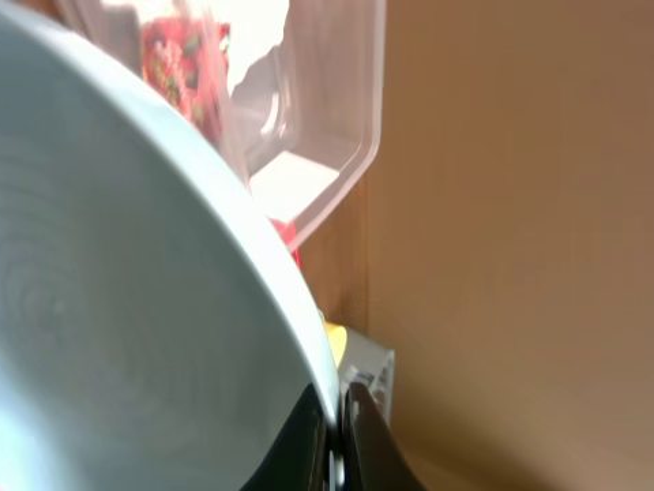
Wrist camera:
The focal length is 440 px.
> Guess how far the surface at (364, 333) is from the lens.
92.2 cm
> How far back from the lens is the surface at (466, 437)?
103.5 cm
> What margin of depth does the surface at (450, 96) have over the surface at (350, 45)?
16.3 cm
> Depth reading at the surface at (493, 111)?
51.6 cm
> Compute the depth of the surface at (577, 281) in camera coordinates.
61.1 cm
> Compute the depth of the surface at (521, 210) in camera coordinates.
58.4 cm
